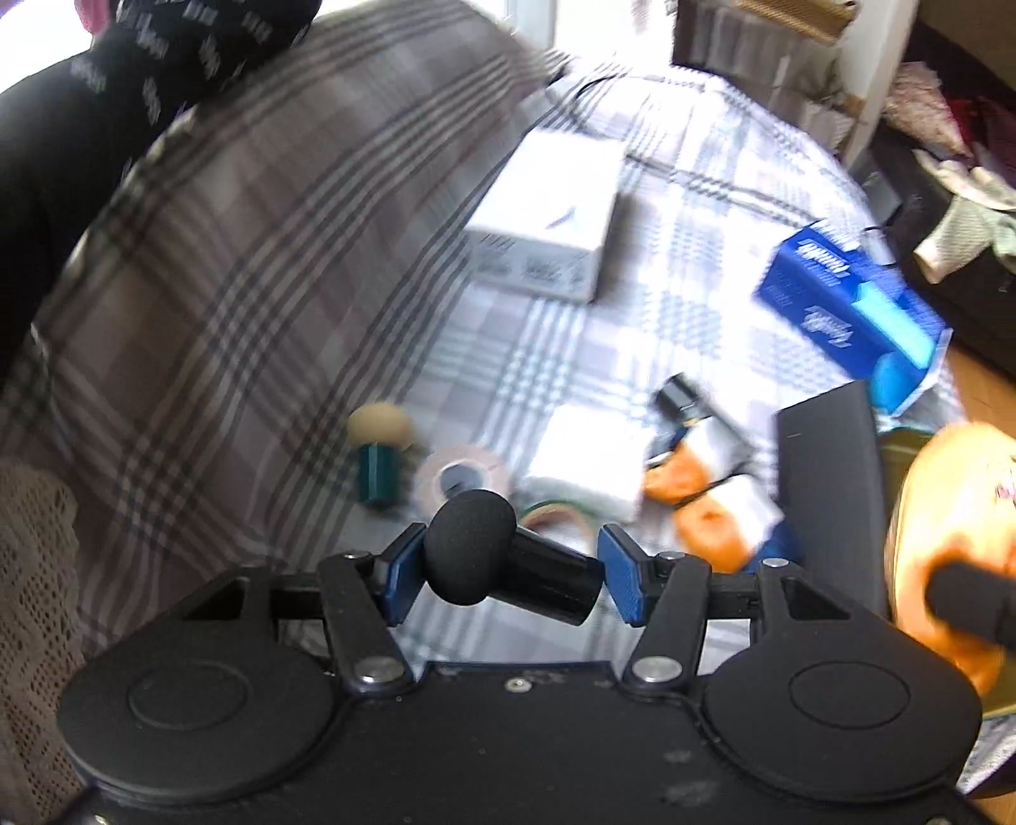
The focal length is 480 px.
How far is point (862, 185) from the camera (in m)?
0.85
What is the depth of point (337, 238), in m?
0.24
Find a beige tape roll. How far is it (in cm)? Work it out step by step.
Position in the image: (453, 471)
Endpoints: (414, 488), (504, 465)
Apparent size = √((504 - 414)² + (488 - 465)²) = 93 px
Physical size ≈ 4.7 cm
Depth = focal length · physical size / apparent size = 480 · 4.7 / 93 = 24.3 cm
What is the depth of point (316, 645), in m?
0.20
